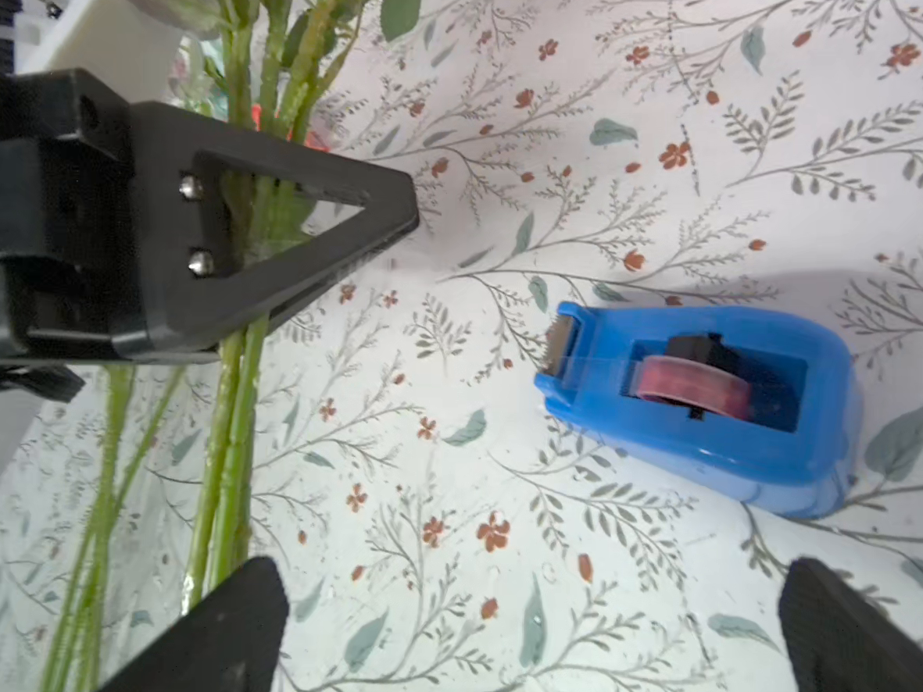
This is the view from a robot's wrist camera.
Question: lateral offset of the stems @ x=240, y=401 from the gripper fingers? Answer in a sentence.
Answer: Laterally, the stems @ x=240, y=401 lies away from the gripper tips by 88 millimetres to the left.

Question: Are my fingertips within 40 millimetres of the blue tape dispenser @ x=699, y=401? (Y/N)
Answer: N

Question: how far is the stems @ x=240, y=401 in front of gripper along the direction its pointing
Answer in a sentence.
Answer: Along the tool axis, the stems @ x=240, y=401 sits beyond the tool tip by 62 millimetres.

